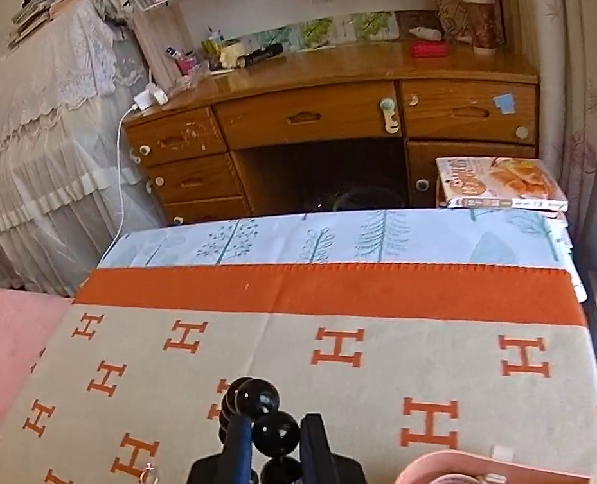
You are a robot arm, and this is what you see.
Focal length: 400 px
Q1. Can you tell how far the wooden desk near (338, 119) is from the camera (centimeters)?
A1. Maybe 96.9 centimeters.

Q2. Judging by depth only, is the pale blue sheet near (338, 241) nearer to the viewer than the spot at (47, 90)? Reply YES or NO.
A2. YES

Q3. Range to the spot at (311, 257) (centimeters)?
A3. The depth is 47.4 centimeters.

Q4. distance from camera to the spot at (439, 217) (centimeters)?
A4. About 48.0 centimeters from the camera.

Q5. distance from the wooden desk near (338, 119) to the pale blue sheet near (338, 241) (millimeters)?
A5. My estimate is 577 millimeters.

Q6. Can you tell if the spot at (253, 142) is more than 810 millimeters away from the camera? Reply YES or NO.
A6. YES

